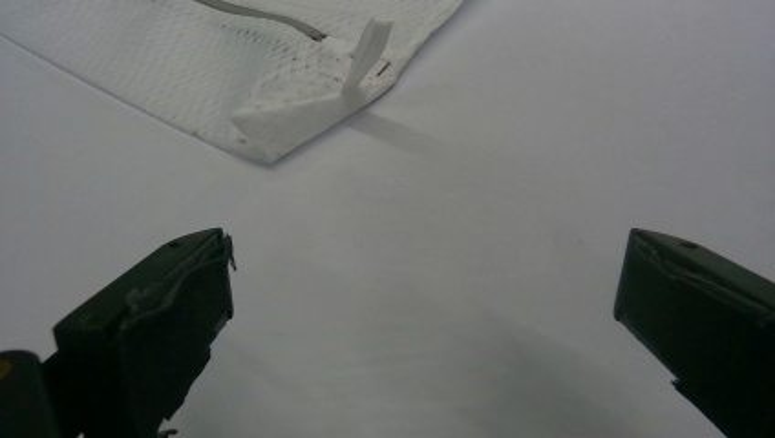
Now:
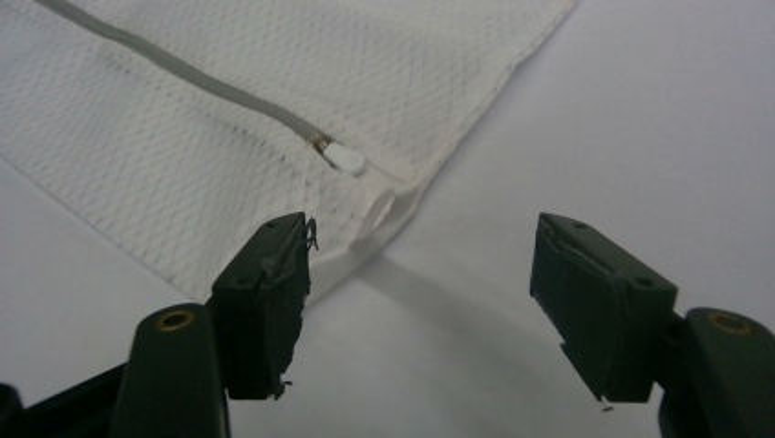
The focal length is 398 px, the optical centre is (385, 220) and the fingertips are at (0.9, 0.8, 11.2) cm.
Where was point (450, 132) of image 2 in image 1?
[424, 26]
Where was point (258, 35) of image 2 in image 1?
out of view
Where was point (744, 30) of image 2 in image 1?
out of view
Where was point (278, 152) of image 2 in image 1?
[283, 45]
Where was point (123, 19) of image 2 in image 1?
out of view
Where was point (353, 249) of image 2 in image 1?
[345, 95]
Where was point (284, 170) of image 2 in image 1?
[287, 56]
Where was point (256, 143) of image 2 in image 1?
[265, 41]
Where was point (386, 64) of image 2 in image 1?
out of view
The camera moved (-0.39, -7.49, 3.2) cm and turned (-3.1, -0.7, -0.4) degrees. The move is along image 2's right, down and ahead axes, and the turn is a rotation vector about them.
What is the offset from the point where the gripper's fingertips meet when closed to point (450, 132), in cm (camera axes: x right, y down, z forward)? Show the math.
In image 1: (424, 26)
Lens distortion: small
With the camera's turn undone = (424, 26) rotated by (3.1, 0.7, 0.4) degrees = (432, -1)
Shift in y = -1 - 132 = -133 px
Pixels from centre = -1 - 220 = -221 px
Depth = (focal length · move down - pixels from centre · move ahead) / shift = (398 · (-7.49) - (-221) · 3.2) / (-133) = (-2981.02 - (-707.2)) / (-133) = -2273.82 / (-133) = 17.1 cm
Right of the camera = (x - centre x) · depth / focal length = (450 - 385) · 17.1 / 398 = 2.8 cm
Down from the camera = (y - centre y) · depth / focal length = (132 - 220) · 17.1 / 398 = -3.8 cm
Offset = (right, down, depth) - fingertips = (2.8, -3.8, 17.1) - (0.9, 0.8, 11.2) = (1.9, -4.6, 5.9) cm
Between the fingers? no
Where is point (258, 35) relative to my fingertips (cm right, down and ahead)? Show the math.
In image 1: out of view, so can't triangulate
Depth by eye ≈ 20.7 cm
Right of the camera = (x - centre x) · depth / focal length = (258 - 385) · 20.7 / 398 = -6.6 cm
Down from the camera = (y - centre y) · depth / focal length = (35 - 220) · 20.7 / 398 = -9.6 cm
Offset = (right, down, depth) - fingertips = (-6.6, -9.6, 20.7) - (0.9, 0.8, 11.2) = (-7.5, -10.4, 9.5) cm
Between the fingers? no
